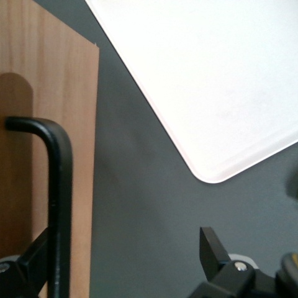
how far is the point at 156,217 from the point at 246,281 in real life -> That's roughly 31.7 centimeters.
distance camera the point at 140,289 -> Close to 41.8 centimeters.
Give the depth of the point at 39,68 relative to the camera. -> It's 14.6 centimeters away.
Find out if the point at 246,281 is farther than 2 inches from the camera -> yes
